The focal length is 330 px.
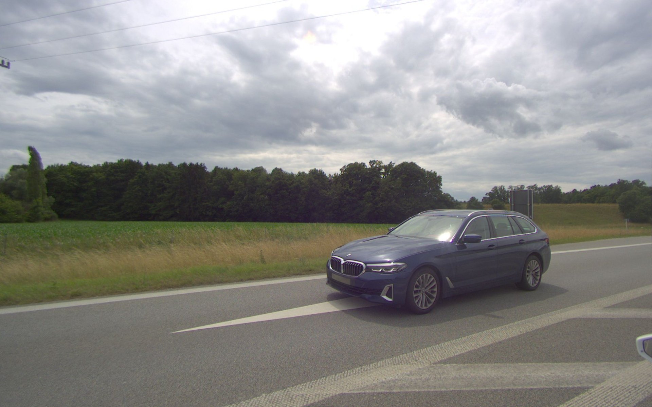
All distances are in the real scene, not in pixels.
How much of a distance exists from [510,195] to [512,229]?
14.9 m

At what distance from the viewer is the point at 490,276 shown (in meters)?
5.89

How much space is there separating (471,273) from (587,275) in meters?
3.95

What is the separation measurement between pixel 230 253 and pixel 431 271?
7.12 meters

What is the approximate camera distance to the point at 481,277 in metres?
5.78

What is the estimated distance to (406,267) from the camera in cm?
558

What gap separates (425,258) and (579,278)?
13.6 ft

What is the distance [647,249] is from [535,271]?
10672 millimetres

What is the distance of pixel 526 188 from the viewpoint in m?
18.3

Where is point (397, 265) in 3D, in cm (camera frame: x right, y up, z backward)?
(120, -99, -579)

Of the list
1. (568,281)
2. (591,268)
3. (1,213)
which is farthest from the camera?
(1,213)

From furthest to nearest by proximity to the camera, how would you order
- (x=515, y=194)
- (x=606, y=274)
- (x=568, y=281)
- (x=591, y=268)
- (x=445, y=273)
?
1. (x=515, y=194)
2. (x=591, y=268)
3. (x=606, y=274)
4. (x=568, y=281)
5. (x=445, y=273)

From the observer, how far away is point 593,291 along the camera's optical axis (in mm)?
6066

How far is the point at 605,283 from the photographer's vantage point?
6.78 m

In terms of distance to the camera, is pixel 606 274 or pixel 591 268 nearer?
pixel 606 274

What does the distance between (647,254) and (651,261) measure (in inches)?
83.1

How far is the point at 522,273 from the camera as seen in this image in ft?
21.4

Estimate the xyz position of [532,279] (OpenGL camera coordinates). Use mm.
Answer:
(4313, -1493, -7062)

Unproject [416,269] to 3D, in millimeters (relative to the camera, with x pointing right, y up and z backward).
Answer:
(1418, -980, -5393)

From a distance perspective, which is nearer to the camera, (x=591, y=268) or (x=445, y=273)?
(x=445, y=273)

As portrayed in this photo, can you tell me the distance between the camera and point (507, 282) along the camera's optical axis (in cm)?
665

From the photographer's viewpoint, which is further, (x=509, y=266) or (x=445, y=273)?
(x=509, y=266)

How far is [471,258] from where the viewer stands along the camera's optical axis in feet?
18.1
